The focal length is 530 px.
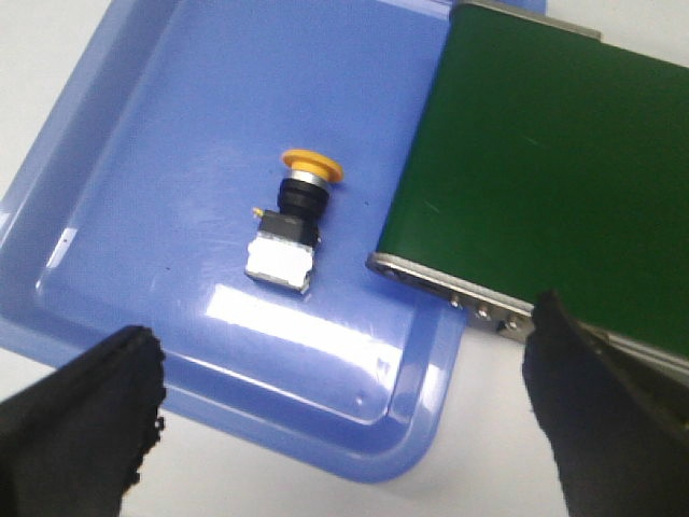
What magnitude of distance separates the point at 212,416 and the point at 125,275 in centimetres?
10.4

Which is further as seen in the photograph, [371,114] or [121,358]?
[371,114]

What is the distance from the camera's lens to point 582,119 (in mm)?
273

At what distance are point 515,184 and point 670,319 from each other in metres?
0.092

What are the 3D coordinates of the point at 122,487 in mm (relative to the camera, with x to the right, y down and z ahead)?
(-37, 42, 88)

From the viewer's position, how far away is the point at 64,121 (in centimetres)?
31.1

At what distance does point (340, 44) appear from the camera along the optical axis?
360 millimetres

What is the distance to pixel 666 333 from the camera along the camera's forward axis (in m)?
0.239

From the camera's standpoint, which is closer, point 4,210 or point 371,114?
point 4,210

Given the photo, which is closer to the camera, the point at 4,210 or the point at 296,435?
the point at 296,435

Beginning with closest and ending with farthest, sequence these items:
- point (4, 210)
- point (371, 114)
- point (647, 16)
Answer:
point (4, 210), point (371, 114), point (647, 16)

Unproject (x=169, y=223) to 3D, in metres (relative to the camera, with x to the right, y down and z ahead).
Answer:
(-0.107, -0.007, 0.321)

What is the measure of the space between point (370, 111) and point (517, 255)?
0.146 metres

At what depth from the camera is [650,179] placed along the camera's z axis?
26.3 cm

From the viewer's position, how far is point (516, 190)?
26.1 centimetres

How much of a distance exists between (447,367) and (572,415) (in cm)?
19.0

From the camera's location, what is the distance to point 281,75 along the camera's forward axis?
1.158 feet

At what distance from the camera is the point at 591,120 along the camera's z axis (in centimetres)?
27.3

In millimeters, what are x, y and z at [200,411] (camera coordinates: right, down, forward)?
(-72, 88, 263)

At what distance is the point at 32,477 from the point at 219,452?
23.8 centimetres

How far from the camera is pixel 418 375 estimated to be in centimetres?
27.6

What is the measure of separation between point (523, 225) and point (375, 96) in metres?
0.143

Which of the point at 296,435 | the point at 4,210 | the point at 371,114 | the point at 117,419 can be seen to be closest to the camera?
the point at 117,419
